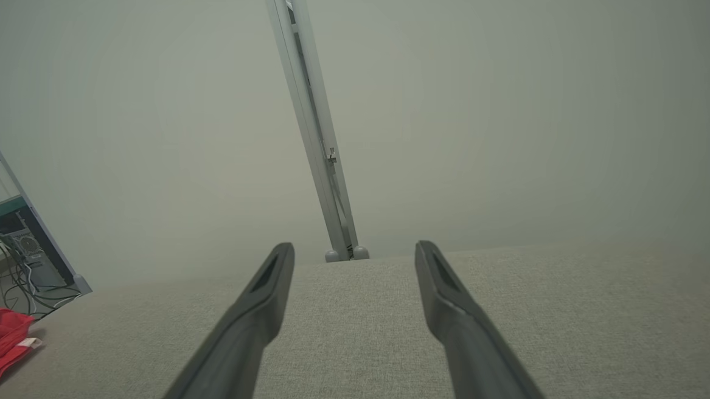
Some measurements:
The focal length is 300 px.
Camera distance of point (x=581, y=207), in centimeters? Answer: 61.8 centimeters
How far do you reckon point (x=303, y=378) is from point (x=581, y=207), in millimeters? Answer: 652 millimeters
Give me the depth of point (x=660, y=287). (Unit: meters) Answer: 0.291 meters
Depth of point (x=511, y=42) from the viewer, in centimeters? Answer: 55.0 centimeters
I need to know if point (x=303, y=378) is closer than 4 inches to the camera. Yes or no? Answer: No
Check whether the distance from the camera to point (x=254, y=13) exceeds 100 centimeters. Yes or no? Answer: No
